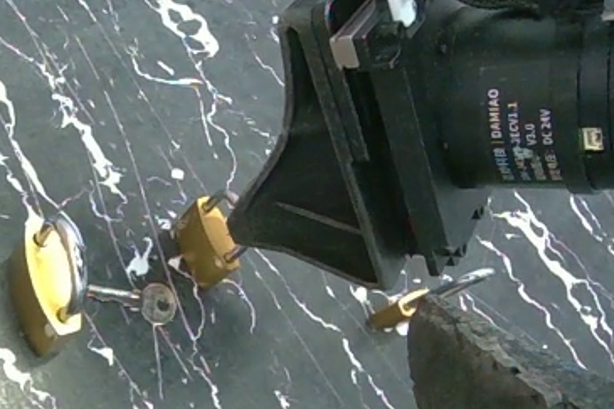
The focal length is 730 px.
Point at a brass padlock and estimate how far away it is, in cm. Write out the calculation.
Position in the image: (46, 261)
Edges: (40, 218), (57, 350)
Size in the image = sqrt((57 - 40)^2 + (350 - 218)^2) = 133 px
Real size ≈ 5.3 cm
Distance = focal length * real size / size in the image = 730 * 5.3 / 133 = 29.1 cm
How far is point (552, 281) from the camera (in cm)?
45.4
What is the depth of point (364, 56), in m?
0.190
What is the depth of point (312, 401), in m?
0.356
